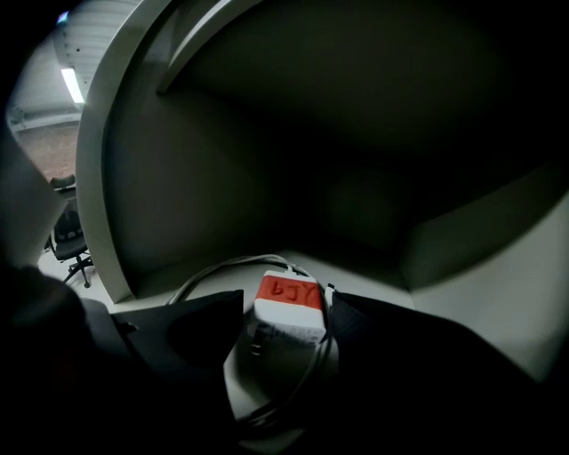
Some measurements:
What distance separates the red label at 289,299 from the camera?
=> 9.1 centimetres
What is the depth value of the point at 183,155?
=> 11.2 centimetres
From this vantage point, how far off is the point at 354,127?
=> 15.8 centimetres
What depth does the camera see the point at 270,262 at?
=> 18.9 centimetres
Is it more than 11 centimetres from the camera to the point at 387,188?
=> Yes
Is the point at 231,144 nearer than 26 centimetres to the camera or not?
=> Yes
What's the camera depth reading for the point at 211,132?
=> 12.8 centimetres
